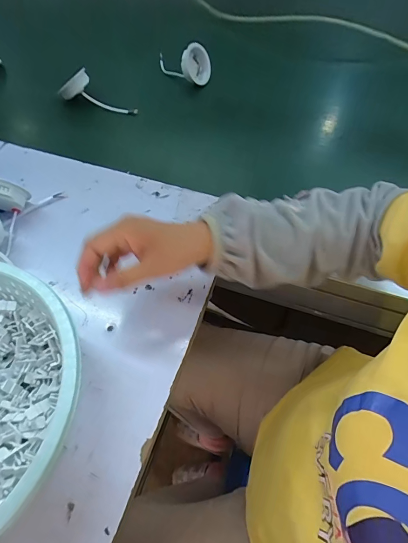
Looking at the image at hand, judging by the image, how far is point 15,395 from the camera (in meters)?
0.302

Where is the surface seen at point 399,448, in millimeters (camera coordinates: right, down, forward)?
(112, 102, 190)

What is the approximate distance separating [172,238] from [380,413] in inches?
8.29

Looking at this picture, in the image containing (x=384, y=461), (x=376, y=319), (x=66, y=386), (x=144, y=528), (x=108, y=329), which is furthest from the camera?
(x=376, y=319)

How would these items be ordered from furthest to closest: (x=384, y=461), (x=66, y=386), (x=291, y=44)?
(x=291, y=44)
(x=66, y=386)
(x=384, y=461)

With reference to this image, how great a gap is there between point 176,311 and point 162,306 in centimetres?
1.9

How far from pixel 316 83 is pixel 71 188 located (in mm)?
693

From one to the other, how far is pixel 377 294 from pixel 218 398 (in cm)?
28.6

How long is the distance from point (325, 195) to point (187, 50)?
0.517 meters

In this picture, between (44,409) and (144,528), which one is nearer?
(44,409)

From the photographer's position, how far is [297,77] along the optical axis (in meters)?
0.832

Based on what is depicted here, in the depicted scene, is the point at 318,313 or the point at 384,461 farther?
the point at 318,313

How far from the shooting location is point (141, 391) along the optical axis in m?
0.350

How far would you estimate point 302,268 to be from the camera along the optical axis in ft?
1.109

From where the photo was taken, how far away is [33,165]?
1.699 feet

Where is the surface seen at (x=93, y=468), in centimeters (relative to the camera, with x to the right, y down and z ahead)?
(-10.6, 18.9, 31.7)

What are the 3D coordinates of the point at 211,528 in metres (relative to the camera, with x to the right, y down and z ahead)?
(0.011, 0.359, 0.463)

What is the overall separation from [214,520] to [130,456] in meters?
0.246

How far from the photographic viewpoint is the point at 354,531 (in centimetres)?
20.2

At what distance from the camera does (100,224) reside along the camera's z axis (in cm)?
47.0

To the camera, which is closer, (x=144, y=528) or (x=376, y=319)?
(x=144, y=528)

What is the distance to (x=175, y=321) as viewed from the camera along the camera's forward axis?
15.28 inches

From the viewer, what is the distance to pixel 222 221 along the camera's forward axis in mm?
316
